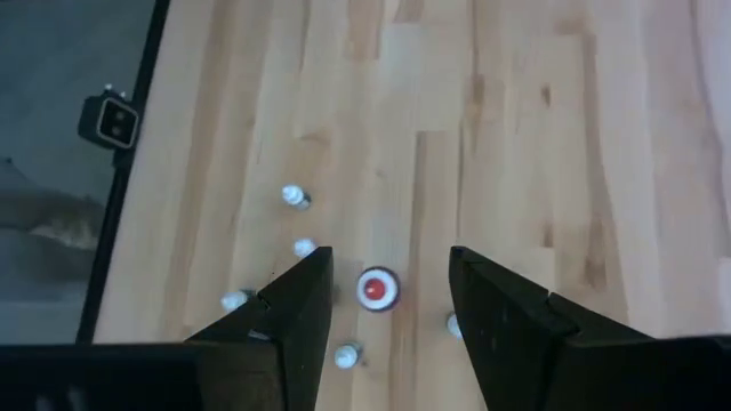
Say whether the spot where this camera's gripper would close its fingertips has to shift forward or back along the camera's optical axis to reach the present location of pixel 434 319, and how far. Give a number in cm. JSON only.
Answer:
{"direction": "forward", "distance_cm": 23.0}

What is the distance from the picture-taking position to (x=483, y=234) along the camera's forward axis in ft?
1.149

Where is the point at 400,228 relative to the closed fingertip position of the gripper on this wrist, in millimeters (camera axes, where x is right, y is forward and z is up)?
(26, 253, -5)

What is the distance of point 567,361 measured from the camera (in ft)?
0.193

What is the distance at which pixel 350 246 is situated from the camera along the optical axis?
365 millimetres

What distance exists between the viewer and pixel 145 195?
1.341ft

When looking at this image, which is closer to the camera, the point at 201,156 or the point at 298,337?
the point at 298,337

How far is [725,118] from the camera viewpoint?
0.343 meters

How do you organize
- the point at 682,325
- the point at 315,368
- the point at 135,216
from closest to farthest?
the point at 315,368
the point at 682,325
the point at 135,216

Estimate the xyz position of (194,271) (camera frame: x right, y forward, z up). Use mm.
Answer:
(-173, 380, -69)

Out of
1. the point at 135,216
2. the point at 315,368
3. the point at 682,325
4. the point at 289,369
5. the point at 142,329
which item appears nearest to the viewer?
the point at 289,369

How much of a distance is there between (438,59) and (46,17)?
0.530m

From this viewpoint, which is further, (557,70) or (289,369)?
(557,70)

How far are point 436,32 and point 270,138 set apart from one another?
0.216 metres

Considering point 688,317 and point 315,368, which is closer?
point 315,368

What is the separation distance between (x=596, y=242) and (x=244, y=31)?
441 mm

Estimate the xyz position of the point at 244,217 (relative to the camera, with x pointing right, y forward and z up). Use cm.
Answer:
(-12.3, 38.8, -1.4)

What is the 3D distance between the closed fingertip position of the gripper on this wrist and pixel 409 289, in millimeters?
249

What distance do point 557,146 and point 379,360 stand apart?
0.869 feet

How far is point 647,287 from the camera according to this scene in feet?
1.050

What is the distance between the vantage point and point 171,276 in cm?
38.1

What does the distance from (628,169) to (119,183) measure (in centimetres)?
53.0

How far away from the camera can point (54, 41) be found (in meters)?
0.488

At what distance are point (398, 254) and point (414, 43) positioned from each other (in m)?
0.230

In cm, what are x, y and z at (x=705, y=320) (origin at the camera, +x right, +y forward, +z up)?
(28.7, 30.8, -9.7)

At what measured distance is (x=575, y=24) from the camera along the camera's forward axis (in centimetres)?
38.5

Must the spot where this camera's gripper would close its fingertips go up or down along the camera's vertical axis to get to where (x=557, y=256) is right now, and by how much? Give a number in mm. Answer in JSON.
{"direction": "down", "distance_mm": 29}
